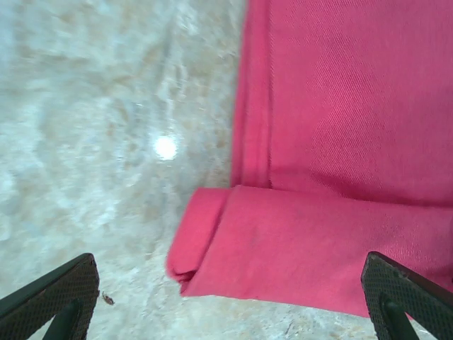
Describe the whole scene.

A pinkish-red piece of fabric with a folded edge lies on a mottled, stone-like surface. A bright spot of light reflects off the surface, and two dark gripper fingers show at the bottom corners.

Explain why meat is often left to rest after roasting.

Resting lets the juices settle back through the meat, so less is lost when it is cut.

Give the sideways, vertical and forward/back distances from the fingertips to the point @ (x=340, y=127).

Right by 3.2 inches / up by 0.4 inches / forward by 5.0 inches.

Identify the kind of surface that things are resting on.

They are resting on a mottled, shiny surface that looks like stone or marble.

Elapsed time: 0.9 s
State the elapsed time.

0.9 seconds

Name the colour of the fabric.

Pinkish red

